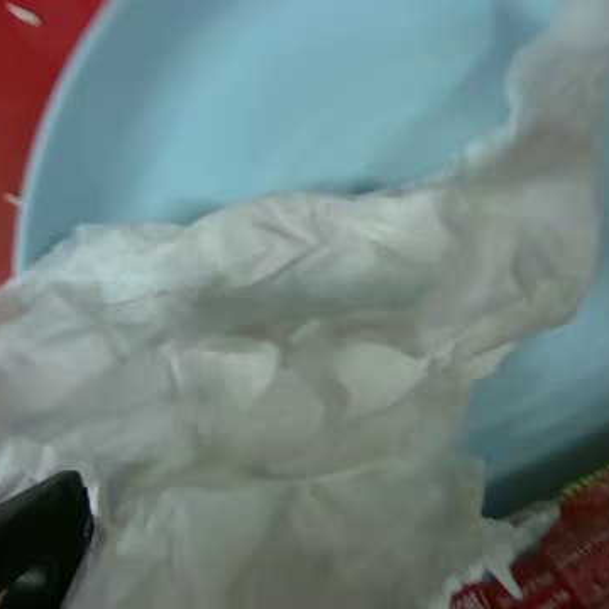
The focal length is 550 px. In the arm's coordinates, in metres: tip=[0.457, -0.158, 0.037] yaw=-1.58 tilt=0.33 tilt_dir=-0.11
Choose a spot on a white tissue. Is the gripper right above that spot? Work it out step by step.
White tissue: pixel (230, 361)
Where the gripper would land: (352, 443)
Gap right in the picture ≈ -0.026 m
Gap up in the picture ≈ 0.019 m
Picture right, in the arm's axes = (cos(yaw), sin(yaw)) = (cos(-1.58), sin(-1.58)) = (-0.009, -1.000)
Picture up, in the arm's axes = (-sin(yaw), cos(yaw)) = (1.000, -0.009)
Move = gap right * picture right + gap up * picture up = -0.026 * (-0.009, -1.000) + 0.019 * (1.000, -0.009) = (0.019, 0.026) m
Goal = tip + move = (0.457, -0.158) + (0.019, 0.026) = (0.476, -0.132) m
Distance to move = sqrt(0.019^2 + 0.026^2) = 0.032 m
Lined up (within 0.02 m)? 0.032 >= 0.02, so no
